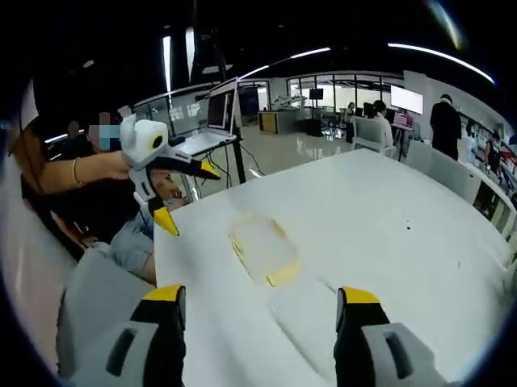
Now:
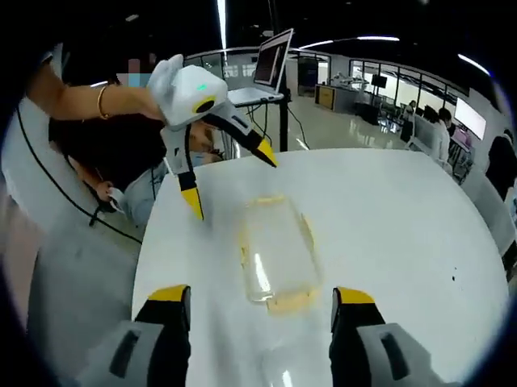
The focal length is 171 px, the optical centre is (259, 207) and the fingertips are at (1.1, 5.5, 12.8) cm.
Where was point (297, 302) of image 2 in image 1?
[284, 274]
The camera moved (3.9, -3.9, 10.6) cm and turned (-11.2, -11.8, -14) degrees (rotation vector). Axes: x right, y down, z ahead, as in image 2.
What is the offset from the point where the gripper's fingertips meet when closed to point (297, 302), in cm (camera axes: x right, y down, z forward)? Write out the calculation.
Same point in image 1: (284, 274)
Lens distortion: too large to triangulate
Estimated depth ≈ 19.1 cm
Right of the camera ≈ 4.8 cm
Down from the camera ≈ 12.2 cm
Offset = (right, down, depth) - fingertips = (4.8, 12.2, 19.1) - (1.1, 5.5, 12.8) = (3.7, 6.7, 6.3) cm
Between the fingers? no
